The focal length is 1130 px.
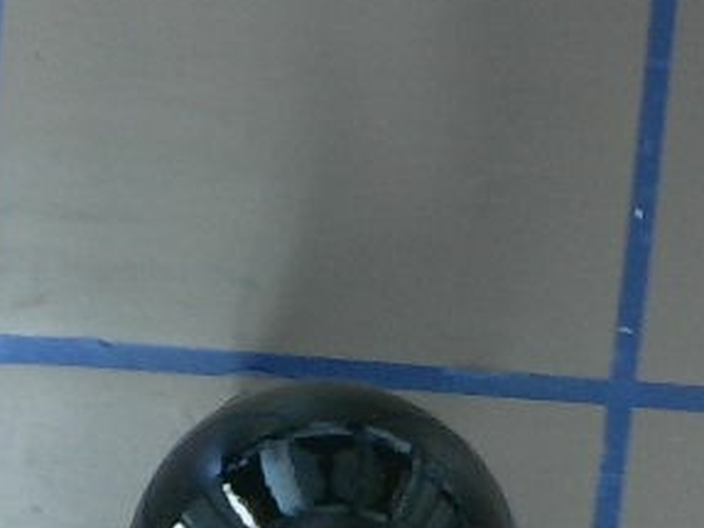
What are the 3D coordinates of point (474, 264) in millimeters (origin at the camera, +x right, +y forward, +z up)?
(45, 420, 0)

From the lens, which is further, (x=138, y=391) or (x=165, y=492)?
(x=138, y=391)

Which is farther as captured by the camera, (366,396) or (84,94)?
(84,94)

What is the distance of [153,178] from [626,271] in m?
0.177

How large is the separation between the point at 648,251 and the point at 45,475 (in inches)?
9.27

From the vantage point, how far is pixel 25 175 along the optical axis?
0.398 meters

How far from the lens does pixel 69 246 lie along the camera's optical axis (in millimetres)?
401

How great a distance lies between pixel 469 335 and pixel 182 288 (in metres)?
0.106

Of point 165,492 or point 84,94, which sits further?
point 84,94

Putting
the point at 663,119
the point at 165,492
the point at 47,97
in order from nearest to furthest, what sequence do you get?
the point at 165,492, the point at 47,97, the point at 663,119

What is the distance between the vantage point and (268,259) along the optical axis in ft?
1.347

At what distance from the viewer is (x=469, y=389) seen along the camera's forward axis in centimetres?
42.3

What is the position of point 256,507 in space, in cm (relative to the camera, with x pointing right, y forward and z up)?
(-1.7, 19.8, -4.2)

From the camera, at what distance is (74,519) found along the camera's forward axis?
1.336 ft

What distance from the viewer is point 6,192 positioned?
0.398 m

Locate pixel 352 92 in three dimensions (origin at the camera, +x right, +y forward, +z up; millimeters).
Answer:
(0, 411, 62)

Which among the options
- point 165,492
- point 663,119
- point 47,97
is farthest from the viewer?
point 663,119

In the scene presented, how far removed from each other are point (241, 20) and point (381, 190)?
0.259ft

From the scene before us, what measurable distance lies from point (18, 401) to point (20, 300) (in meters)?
0.036

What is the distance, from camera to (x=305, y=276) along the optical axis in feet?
1.354

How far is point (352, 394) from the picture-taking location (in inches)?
8.93

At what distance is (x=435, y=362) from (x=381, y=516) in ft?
0.751

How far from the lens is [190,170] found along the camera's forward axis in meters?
0.405
